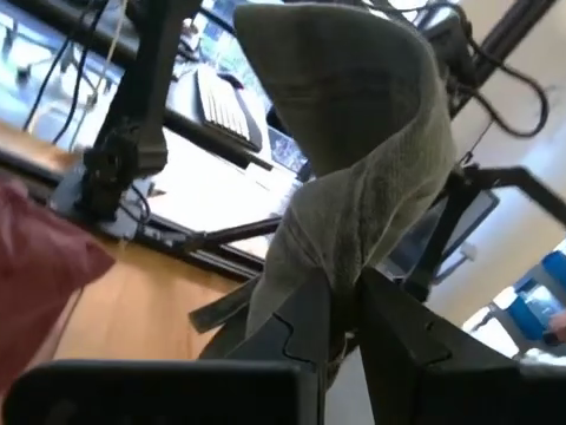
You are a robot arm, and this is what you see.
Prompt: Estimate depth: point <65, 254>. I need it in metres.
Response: Around 0.320 metres.

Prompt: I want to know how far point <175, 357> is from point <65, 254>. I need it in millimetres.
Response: Estimated: 257 millimetres.

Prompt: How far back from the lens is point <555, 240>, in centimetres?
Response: I'd estimate 253.1 centimetres.

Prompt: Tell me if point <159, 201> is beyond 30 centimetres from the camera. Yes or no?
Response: yes

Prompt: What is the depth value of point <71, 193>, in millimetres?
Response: Looks like 615 millimetres.

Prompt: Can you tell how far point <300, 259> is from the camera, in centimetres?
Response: Roughly 10.9 centimetres.

